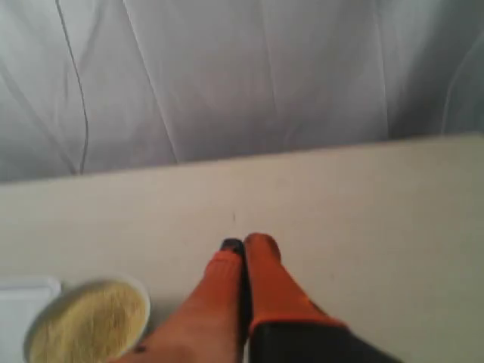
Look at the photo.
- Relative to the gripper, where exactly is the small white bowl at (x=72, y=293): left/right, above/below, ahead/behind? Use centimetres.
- 18.1 cm left, 19.8 cm down, 23.6 cm forward
